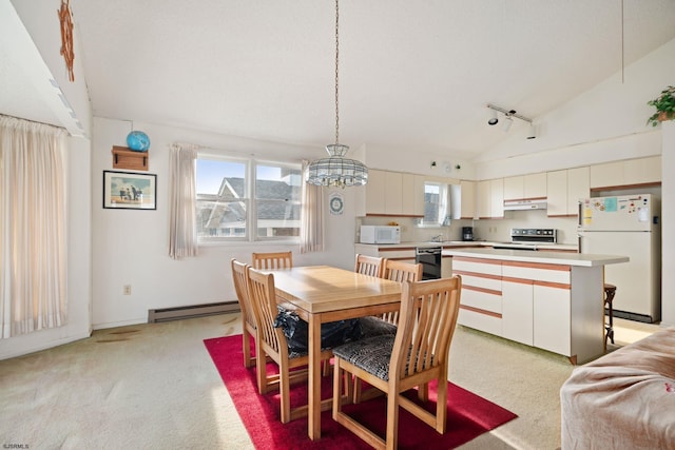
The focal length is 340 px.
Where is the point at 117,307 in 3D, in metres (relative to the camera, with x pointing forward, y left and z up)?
(3.82, 2.50, -0.94)

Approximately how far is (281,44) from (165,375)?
305 centimetres

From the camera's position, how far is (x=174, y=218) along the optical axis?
404 centimetres

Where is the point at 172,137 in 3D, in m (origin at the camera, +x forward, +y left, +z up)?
(4.15, 2.04, 1.08)

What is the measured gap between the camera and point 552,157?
527cm

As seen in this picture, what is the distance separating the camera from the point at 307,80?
3740mm

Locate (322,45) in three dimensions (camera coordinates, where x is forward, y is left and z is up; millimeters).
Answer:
(3273, 149, 1749)

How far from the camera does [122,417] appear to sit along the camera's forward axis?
2035mm

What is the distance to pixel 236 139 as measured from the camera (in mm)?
4598

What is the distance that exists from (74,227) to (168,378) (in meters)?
1.98

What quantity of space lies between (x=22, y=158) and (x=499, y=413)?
4.34 meters

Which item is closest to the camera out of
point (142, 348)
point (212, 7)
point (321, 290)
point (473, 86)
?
point (321, 290)

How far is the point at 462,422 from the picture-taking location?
6.54ft

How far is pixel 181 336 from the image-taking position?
11.6 feet

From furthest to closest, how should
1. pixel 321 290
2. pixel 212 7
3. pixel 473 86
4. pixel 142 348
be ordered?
pixel 473 86
pixel 142 348
pixel 212 7
pixel 321 290

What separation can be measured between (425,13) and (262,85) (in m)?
1.81

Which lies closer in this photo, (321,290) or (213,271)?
(321,290)

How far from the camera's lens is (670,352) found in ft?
4.03

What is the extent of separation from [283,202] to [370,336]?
3089 millimetres

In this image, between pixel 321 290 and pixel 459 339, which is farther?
pixel 459 339

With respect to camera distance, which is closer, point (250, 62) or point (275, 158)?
point (250, 62)

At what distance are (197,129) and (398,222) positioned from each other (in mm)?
3477

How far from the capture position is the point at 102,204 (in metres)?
3.76
